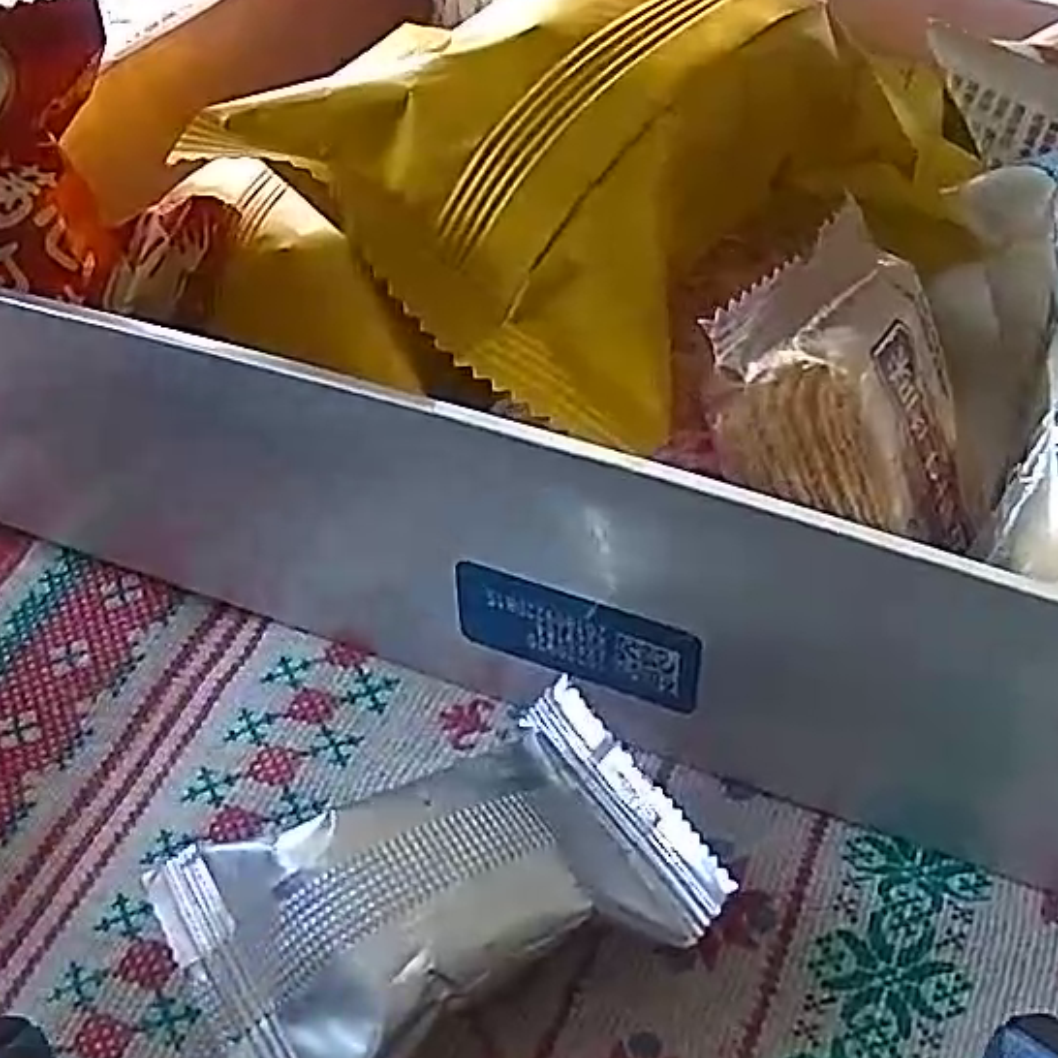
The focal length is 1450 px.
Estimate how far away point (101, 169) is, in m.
0.240
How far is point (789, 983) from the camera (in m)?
0.162
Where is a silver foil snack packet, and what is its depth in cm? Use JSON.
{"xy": [423, 909], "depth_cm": 14.6}
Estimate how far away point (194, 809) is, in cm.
17.8
